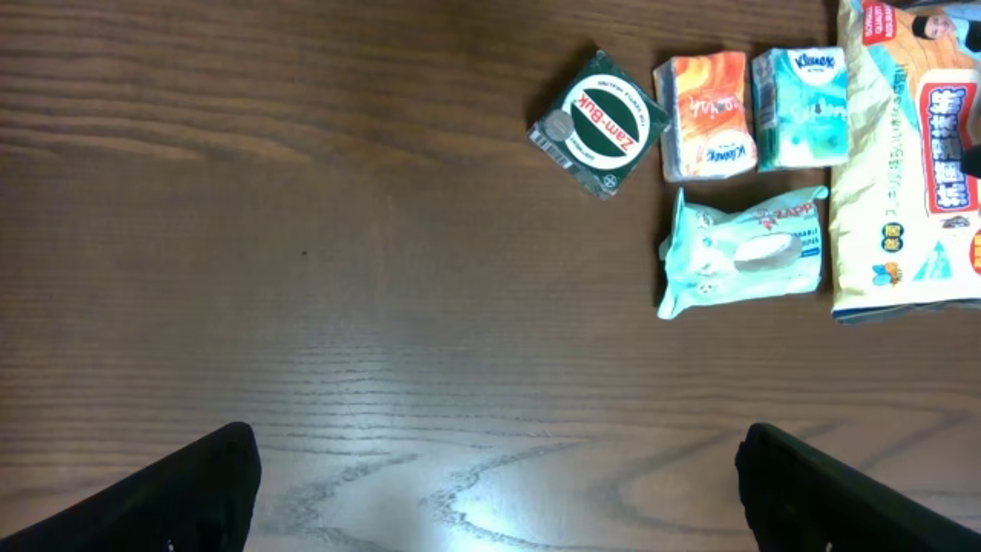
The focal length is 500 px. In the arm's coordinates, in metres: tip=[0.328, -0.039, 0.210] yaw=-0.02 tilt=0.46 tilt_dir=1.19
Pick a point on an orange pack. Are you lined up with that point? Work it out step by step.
Orange pack: pixel (699, 83)
Where the gripper would land: (430, 321)
Error right in the picture ≈ 0.157 m
Error up in the picture ≈ 0.146 m
Picture right, in the arm's axes = (cos(yaw), sin(yaw)) = (cos(-0.02), sin(-0.02)) = (1.000, -0.020)
Picture up, in the arm's axes = (-sin(yaw), cos(yaw)) = (0.020, 1.000)
Move = error right × picture right + error up × picture up = 0.157 × (1.000, -0.020) + 0.146 × (0.020, 1.000) = (0.160, 0.143) m
Target = tip + move = (0.328, -0.039) + (0.160, 0.143) = (0.488, 0.104) m
Length of the move = √(0.160² + 0.143²) = 0.215 m
Lined up (within 0.02 m)? 0.215 ≥ 0.02, so no
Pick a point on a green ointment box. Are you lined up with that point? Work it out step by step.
Green ointment box: pixel (598, 131)
Where the gripper would land: (430, 321)
Error right in the picture ≈ 0.097 m
Error up in the picture ≈ 0.116 m
Picture right, in the arm's axes = (cos(yaw), sin(yaw)) = (cos(-0.02), sin(-0.02)) = (1.000, -0.020)
Picture up, in the arm's axes = (-sin(yaw), cos(yaw)) = (0.020, 1.000)
Move = error right × picture right + error up × picture up = 0.097 × (1.000, -0.020) + 0.116 × (0.020, 1.000) = (0.099, 0.114) m
Target = tip + move = (0.328, -0.039) + (0.099, 0.114) = (0.427, 0.075) m
Length of the move = √(0.099² + 0.114²) = 0.151 m
Lined up (within 0.02 m)? 0.151 ≥ 0.02, so no
